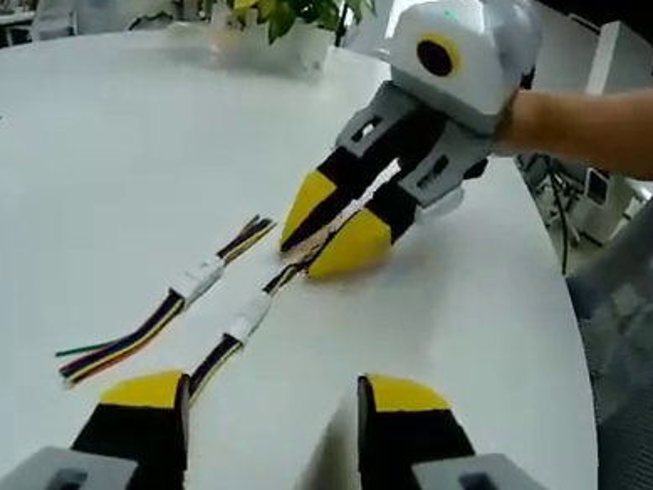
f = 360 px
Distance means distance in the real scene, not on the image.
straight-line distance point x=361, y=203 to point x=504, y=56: 16.8cm
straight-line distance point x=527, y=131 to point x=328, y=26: 57.6cm
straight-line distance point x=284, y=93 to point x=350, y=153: 38.9cm
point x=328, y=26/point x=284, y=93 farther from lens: Point x=328, y=26
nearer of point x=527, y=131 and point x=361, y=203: Point x=527, y=131
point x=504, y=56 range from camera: 15.3cm
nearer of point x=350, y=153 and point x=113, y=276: Point x=113, y=276
